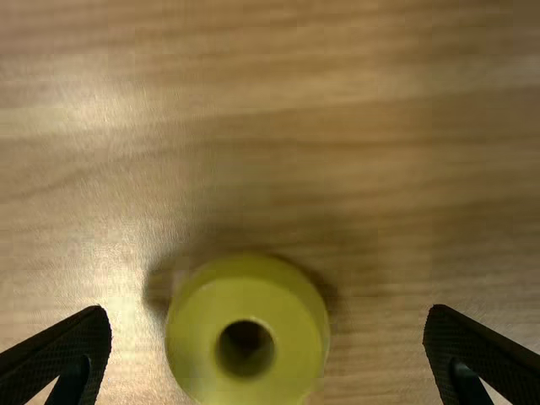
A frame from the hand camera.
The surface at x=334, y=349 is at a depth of 11 cm.
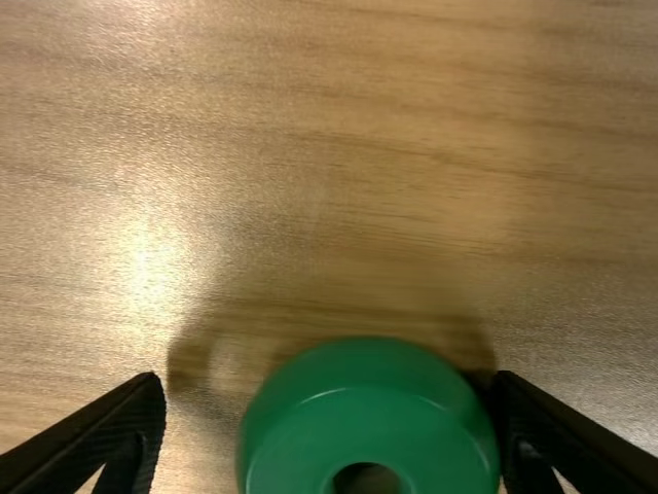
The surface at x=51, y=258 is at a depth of 10 cm.
